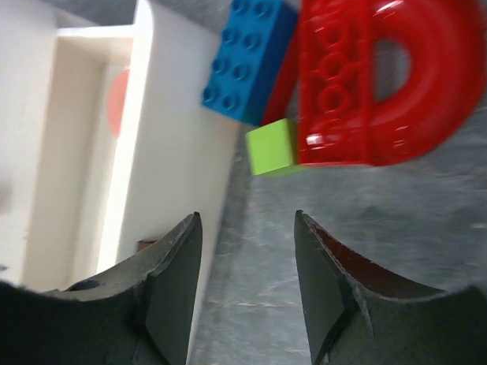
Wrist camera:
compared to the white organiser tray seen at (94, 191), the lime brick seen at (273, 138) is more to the right in this shot.
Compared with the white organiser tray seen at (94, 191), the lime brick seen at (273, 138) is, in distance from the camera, closer.
